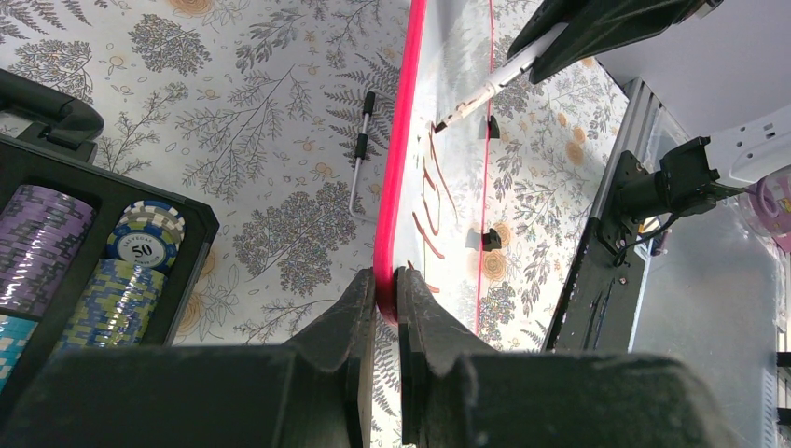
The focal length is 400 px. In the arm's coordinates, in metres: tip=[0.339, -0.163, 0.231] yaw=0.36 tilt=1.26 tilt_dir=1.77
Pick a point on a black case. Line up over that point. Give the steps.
Black case: at (50, 168)
Where the gripper would land: (273, 330)
Error right in the picture ≈ -0.155 m
Error up in the picture ≈ 0.084 m
Picture right, in the arm's axes = (cos(yaw), sin(yaw)) = (cos(0.36), sin(0.36)) = (0.936, 0.352)
Picture up, in the arm's axes = (-sin(yaw), cos(yaw)) = (-0.352, 0.936)
Move = error right * picture right + error up * picture up = -0.155 * (0.936, 0.352) + 0.084 * (-0.352, 0.936) = (-0.175, 0.024) m
New position = tip + move = (0.339, -0.163) + (-0.175, 0.024) = (0.164, -0.139) m
Distance to move = sqrt((-0.175)^2 + 0.024^2) = 0.177 m
Lined up to begin with (within 0.02 m)? 0.177 >= 0.02, so no
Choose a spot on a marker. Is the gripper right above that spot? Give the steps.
Marker: at (515, 69)
Where the gripper would land: (273, 330)
Error right in the picture ≈ 0.058 m
Error up in the picture ≈ 0.106 m
Picture right, in the arm's axes = (cos(yaw), sin(yaw)) = (cos(0.36), sin(0.36)) = (0.936, 0.352)
Picture up, in the arm's axes = (-sin(yaw), cos(yaw)) = (-0.352, 0.936)
Move = error right * picture right + error up * picture up = 0.058 * (0.936, 0.352) + 0.106 * (-0.352, 0.936) = (0.017, 0.120) m
New position = tip + move = (0.339, -0.163) + (0.017, 0.120) = (0.356, -0.043) m
Distance to move = sqrt(0.017^2 + 0.120^2) = 0.121 m
Lined up (within 0.02 m)? 0.121 >= 0.02, so no
